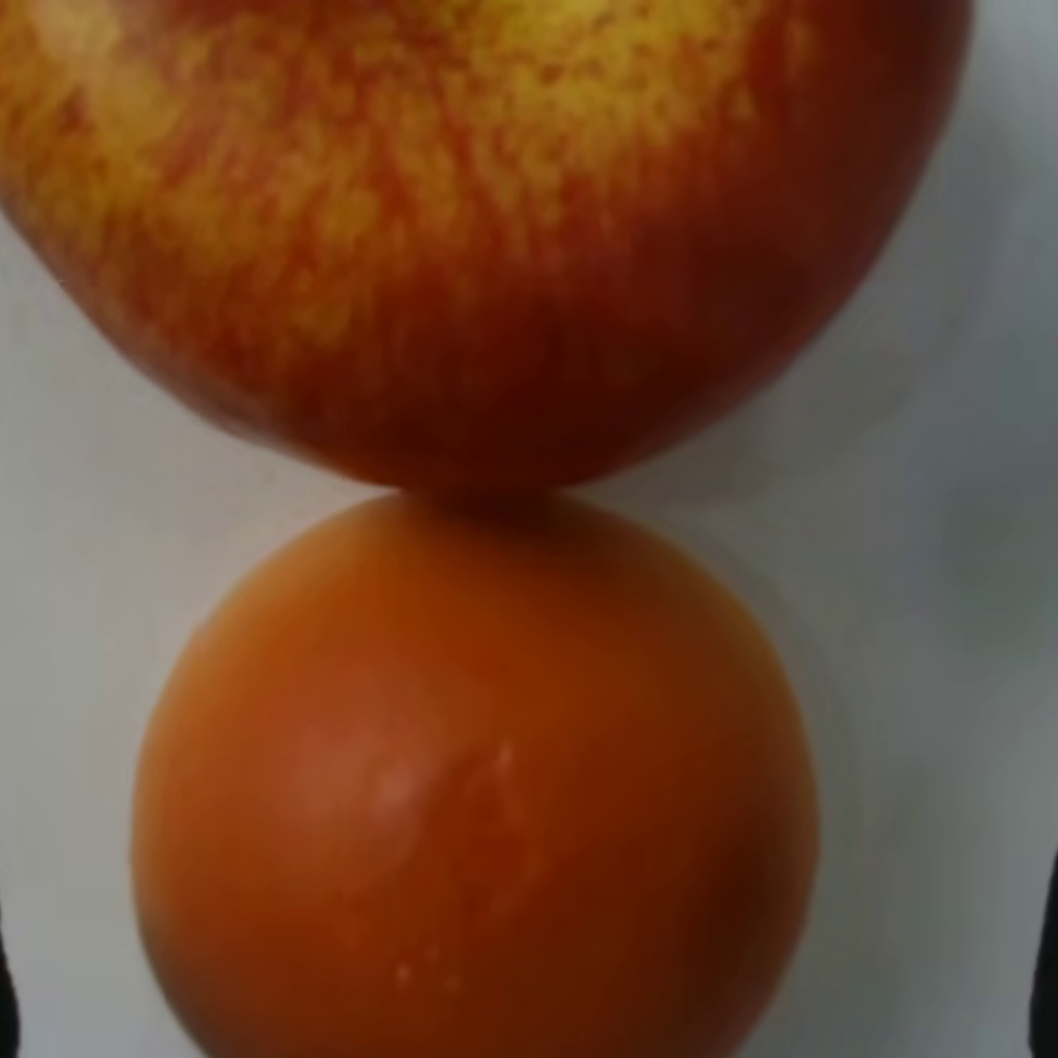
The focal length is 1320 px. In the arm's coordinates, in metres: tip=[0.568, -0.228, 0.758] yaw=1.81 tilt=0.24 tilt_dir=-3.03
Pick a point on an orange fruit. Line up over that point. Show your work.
Orange fruit: pixel (479, 794)
Going straight down, the gripper lands at: (530, 879)
Gap right in the picture ≈ -0.005 m
Gap up in the picture ≈ 0.014 m
Picture right, in the arm's axes = (cos(yaw), sin(yaw)) = (cos(1.81), sin(1.81)) = (-0.237, 0.972)
Picture up, in the arm's axes = (-sin(yaw), cos(yaw)) = (-0.972, -0.237)
Move = gap right × picture right + gap up × picture up = -0.005 × (-0.237, 0.972) + 0.014 × (-0.972, -0.237) = (-0.012, -0.008) m
Goal = tip + move = (0.568, -0.228) + (-0.012, -0.008) = (0.556, -0.236) m
Length of the move = √((-0.012)² + (-0.008)²) = 0.014 m
Lined up to begin with (within 0.02 m)? 0.014 < 0.02, so yes
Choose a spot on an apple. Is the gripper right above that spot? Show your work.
Apple: pixel (448, 221)
Going straight down, the gripper lands at: (530, 879)
Gap right in the picture ≈ -0.007 m
Gap up in the picture ≈ 0.055 m
Picture right, in the arm's axes = (cos(yaw), sin(yaw)) = (cos(1.81), sin(1.81)) = (-0.237, 0.972)
Picture up, in the arm's axes = (-sin(yaw), cos(yaw)) = (-0.972, -0.237)
Move = gap right × picture right + gap up × picture up = -0.007 × (-0.237, 0.972) + 0.055 × (-0.972, -0.237) = (-0.052, -0.020) m
Goal = tip + move = (0.568, -0.228) + (-0.052, -0.020) = (0.516, -0.248) m
Length of the move = √((-0.052)² + (-0.020)²) = 0.056 m
Lined up (within 0.02 m)? 0.056 ≥ 0.02, so no
